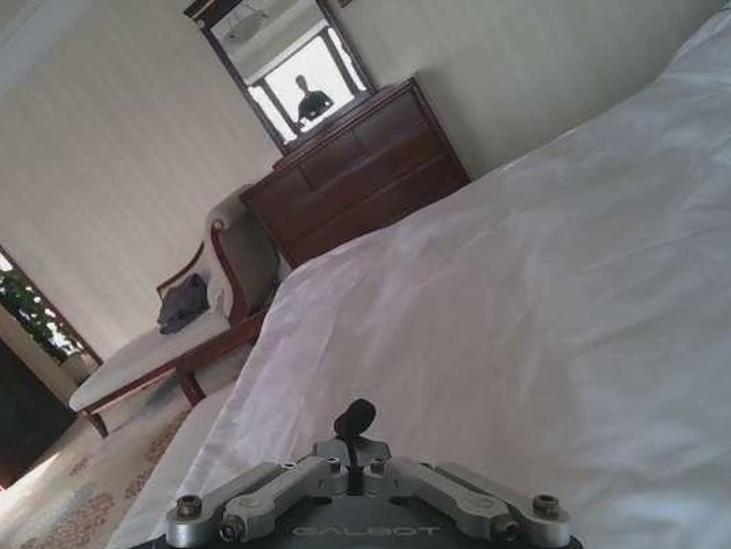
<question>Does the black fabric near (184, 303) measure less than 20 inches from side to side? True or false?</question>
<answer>True</answer>
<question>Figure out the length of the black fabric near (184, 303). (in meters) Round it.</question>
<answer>close to 0.41 meters</answer>
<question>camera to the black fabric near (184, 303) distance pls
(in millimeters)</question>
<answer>3447 millimeters or so.</answer>
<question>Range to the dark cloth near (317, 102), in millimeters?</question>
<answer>Roughly 3238 millimeters.</answer>
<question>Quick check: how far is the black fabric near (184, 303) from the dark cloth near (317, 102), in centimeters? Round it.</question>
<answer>About 150 centimeters apart.</answer>
